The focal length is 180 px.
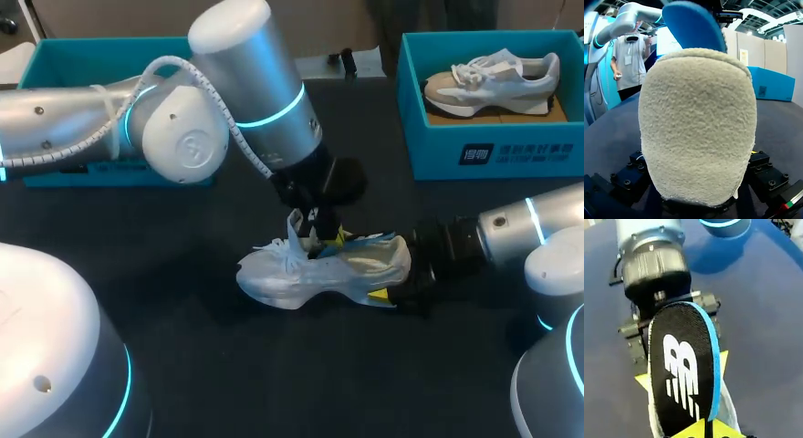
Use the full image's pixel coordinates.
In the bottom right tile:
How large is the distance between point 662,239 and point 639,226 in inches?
1.39

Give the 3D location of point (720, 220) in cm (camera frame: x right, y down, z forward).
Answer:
(4.0, -18.5, 25.6)

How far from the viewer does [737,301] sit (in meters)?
0.31

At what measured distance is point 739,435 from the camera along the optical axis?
82 mm

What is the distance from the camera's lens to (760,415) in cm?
21.2

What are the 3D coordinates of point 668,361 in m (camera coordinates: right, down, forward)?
(-0.020, 0.026, 0.135)

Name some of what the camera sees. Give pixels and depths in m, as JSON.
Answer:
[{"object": "insole", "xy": [684, 374], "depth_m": 0.121}]

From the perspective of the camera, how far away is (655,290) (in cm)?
16.4

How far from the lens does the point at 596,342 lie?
11.47 inches

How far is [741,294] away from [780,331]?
0.331 ft

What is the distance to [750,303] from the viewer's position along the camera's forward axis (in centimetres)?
31.2

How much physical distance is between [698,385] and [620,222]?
0.23 m

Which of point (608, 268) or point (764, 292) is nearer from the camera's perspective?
point (764, 292)

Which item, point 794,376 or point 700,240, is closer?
point 794,376

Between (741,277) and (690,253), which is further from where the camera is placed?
(690,253)

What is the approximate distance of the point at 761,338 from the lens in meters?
0.27

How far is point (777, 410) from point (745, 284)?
24.2 centimetres

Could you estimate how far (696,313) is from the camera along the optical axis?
0.383 ft
